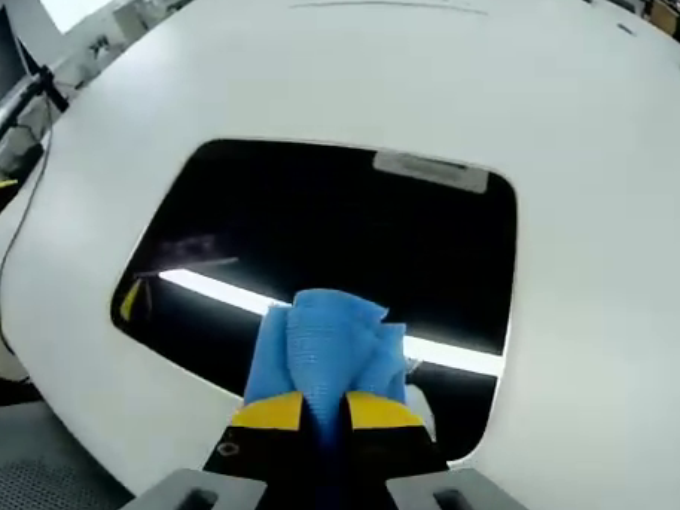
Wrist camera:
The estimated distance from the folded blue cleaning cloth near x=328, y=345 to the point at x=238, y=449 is 5 centimetres.
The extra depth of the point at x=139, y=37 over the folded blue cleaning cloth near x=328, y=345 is 275 centimetres.
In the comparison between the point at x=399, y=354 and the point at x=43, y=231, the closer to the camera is the point at x=399, y=354.
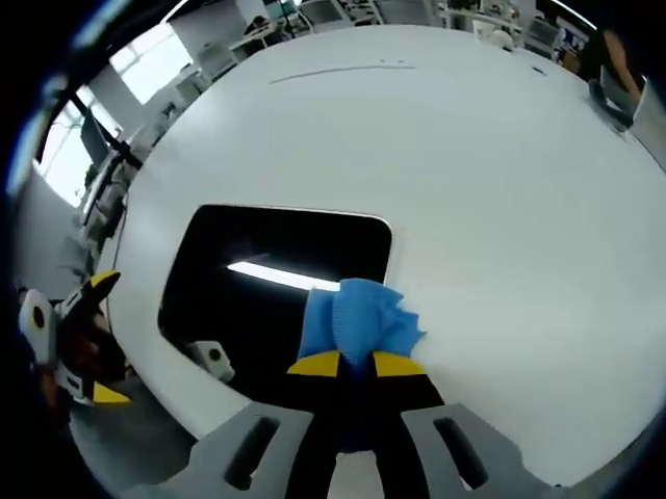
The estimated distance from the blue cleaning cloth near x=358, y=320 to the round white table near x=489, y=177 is 17 centimetres.
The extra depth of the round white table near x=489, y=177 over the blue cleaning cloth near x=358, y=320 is 5 centimetres.
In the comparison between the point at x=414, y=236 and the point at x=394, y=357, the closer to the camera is the point at x=394, y=357.
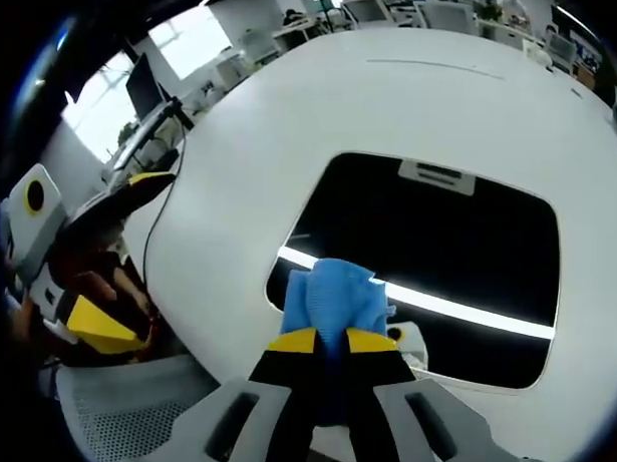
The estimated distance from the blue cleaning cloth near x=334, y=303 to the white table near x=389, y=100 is 27 centimetres.
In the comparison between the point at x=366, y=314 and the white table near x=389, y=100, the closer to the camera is the point at x=366, y=314.
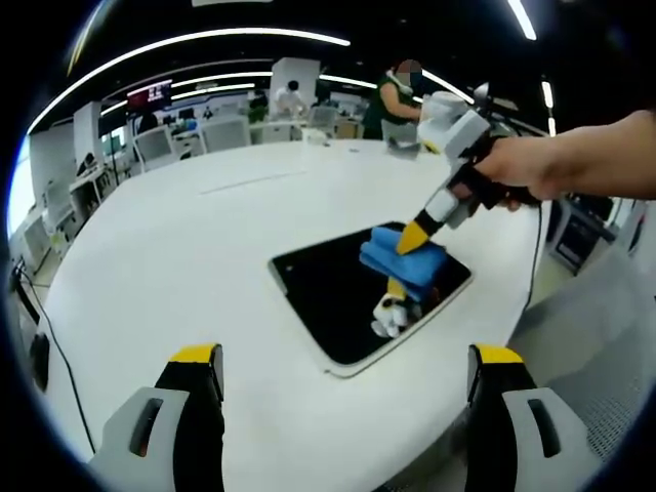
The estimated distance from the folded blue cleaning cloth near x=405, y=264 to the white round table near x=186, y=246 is 30 centimetres.
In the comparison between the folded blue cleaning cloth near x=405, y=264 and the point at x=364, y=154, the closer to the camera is the folded blue cleaning cloth near x=405, y=264.
